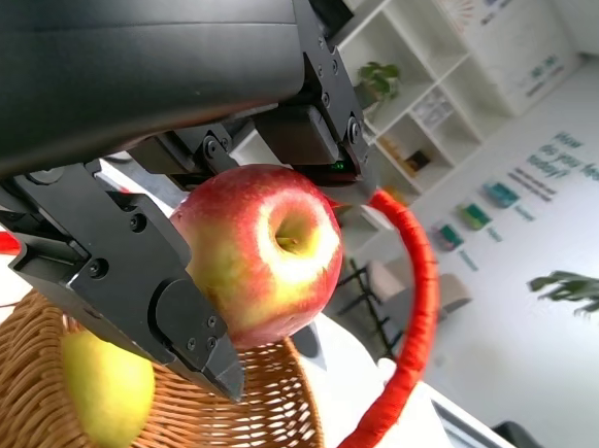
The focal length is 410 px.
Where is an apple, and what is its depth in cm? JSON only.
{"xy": [263, 252], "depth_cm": 12.5}
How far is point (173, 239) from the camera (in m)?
0.098
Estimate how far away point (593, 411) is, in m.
2.126
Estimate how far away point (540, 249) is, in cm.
281.3
